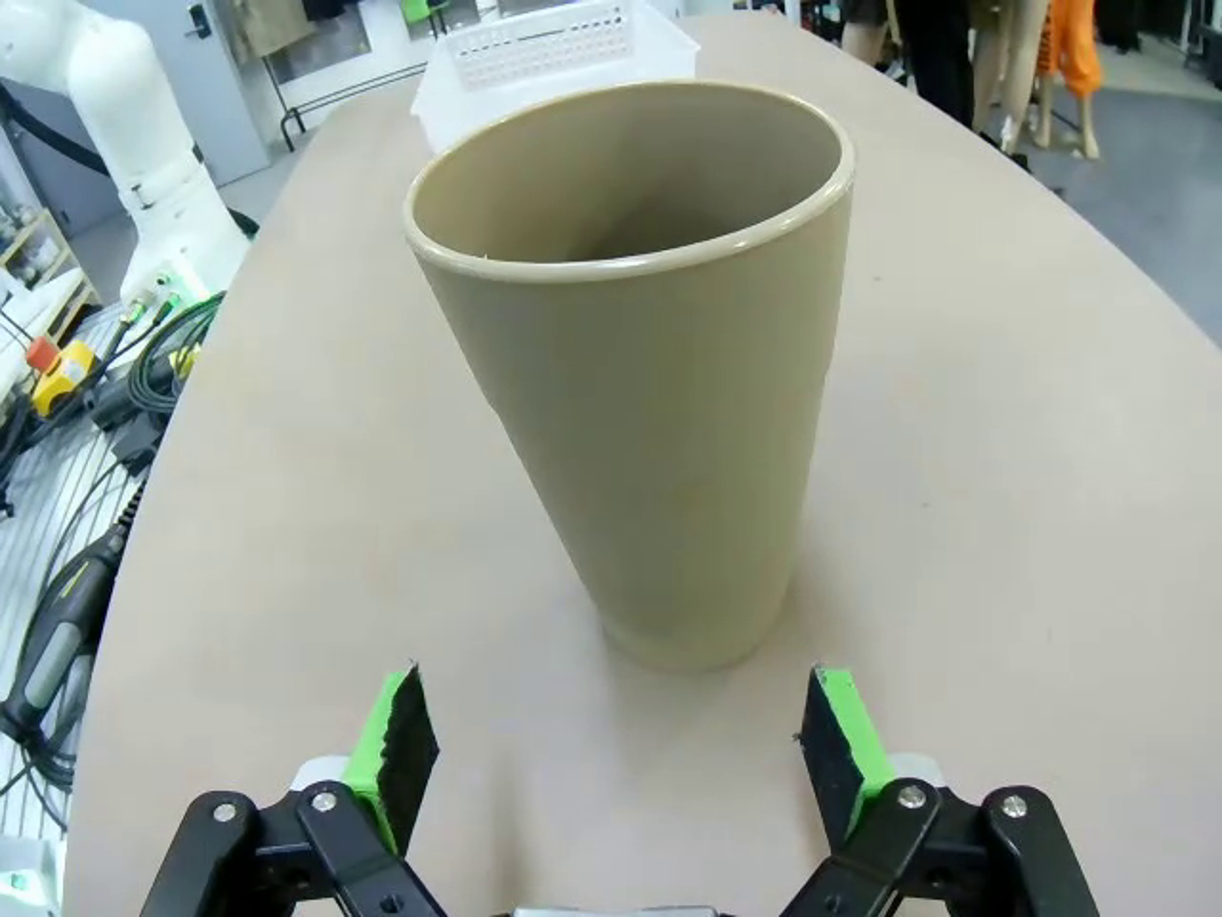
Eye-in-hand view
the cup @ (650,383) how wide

~73 mm

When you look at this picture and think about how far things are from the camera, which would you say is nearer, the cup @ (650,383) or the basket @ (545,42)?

the cup

